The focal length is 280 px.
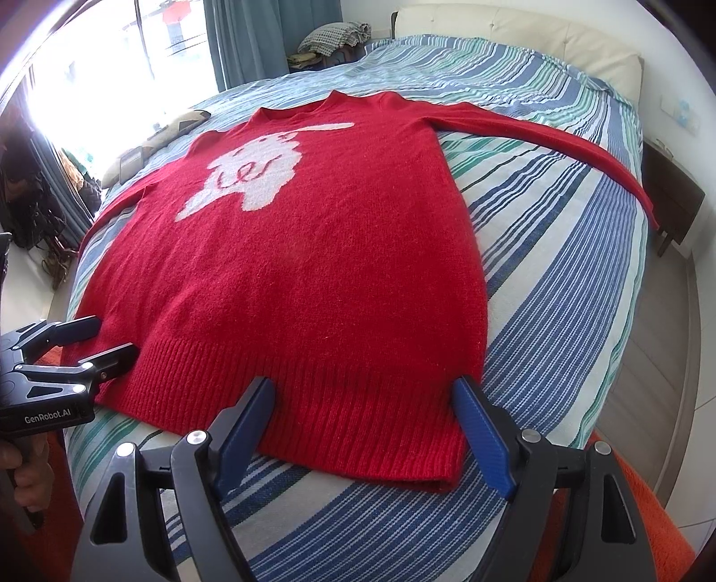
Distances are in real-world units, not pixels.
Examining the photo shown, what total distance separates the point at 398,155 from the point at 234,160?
20.3 cm

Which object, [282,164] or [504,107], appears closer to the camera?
[282,164]

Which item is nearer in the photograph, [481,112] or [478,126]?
[478,126]

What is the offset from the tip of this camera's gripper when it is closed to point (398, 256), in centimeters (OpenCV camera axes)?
(1.7, -6.1, 0.1)

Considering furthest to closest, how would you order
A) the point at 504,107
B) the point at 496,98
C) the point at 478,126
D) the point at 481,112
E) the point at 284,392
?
the point at 496,98 > the point at 504,107 > the point at 481,112 > the point at 478,126 > the point at 284,392

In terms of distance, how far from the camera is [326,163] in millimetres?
209

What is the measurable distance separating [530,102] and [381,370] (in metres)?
0.746

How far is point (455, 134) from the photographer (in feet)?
0.743

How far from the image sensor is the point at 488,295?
11.7 centimetres

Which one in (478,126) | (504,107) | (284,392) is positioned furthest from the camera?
(504,107)

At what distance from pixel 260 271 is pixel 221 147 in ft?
1.060

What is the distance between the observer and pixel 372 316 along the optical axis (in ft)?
0.374

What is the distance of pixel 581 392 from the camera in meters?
0.088

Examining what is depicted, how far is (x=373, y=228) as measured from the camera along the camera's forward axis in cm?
14.4

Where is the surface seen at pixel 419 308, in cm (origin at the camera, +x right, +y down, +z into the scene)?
(2.4, 0.0, 11.4)

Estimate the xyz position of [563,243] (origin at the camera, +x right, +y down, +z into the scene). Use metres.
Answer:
(0.122, -0.039, 0.131)

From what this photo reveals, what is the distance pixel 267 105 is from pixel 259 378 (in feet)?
2.265

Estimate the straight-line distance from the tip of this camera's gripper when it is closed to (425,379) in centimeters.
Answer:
3.8

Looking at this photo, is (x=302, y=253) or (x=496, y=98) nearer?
(x=302, y=253)

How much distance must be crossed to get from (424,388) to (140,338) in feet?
0.552

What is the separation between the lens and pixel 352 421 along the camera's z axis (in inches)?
3.75

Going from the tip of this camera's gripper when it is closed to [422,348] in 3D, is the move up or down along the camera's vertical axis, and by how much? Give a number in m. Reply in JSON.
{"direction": "up", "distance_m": 0.020}

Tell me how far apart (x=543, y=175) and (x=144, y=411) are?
31.5 cm

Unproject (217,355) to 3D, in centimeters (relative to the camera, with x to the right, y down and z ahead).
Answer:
(-6.7, 2.2, 11.5)

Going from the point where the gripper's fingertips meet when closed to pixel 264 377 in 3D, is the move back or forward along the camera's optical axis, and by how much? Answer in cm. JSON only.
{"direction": "back", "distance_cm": 2.8}

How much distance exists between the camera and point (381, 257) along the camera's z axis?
131mm

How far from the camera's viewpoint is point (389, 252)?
0.435 feet
